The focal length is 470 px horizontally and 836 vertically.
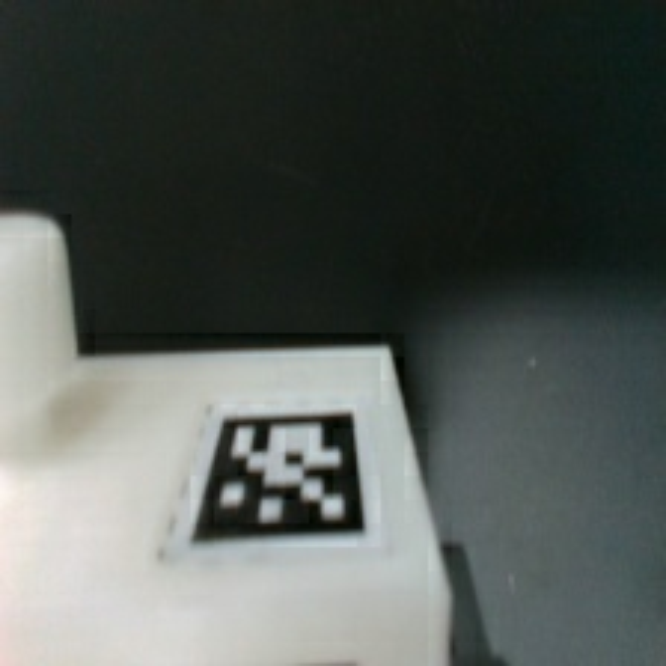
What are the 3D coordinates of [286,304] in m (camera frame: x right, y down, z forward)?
(-0.009, -0.002, 0.086)

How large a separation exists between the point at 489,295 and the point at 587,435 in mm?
26

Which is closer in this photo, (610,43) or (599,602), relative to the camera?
(610,43)

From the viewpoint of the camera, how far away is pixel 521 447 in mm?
92

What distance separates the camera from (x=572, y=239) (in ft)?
0.277

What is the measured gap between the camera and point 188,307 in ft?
0.283

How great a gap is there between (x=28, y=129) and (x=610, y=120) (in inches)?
3.92

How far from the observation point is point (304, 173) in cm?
8.2

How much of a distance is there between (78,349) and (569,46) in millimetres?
91

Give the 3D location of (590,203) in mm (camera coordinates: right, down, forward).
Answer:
(45, -12, 83)

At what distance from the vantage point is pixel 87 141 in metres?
0.081

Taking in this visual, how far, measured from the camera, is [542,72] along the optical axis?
0.259ft

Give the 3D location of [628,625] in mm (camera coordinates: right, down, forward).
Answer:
(63, 36, 101)

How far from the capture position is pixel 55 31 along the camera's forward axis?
7.7 centimetres

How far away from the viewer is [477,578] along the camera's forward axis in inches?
3.87

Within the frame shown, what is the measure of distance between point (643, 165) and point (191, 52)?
7.8 cm

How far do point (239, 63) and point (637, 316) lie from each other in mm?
76

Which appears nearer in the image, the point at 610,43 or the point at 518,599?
the point at 610,43

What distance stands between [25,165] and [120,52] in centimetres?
2.1

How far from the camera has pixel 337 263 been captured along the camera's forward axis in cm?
8.5
